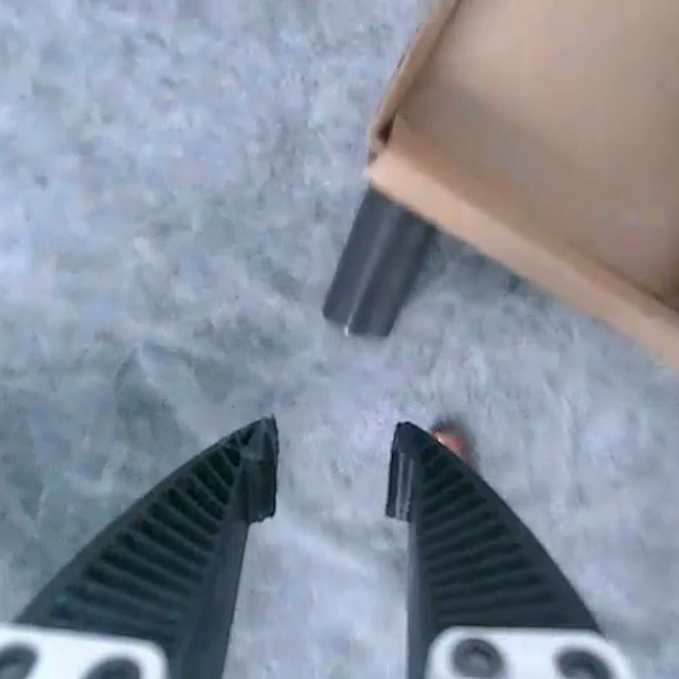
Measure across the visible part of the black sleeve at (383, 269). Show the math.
Actual size: about 2.0 cm
Endpoints: (342, 252), (415, 283)
Size in pixels = sqrt((415 - 342)^2 + (283 - 252)^2) = 79 px
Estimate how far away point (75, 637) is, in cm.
7.6
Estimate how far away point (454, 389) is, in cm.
16.8
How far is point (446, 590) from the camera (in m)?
0.088
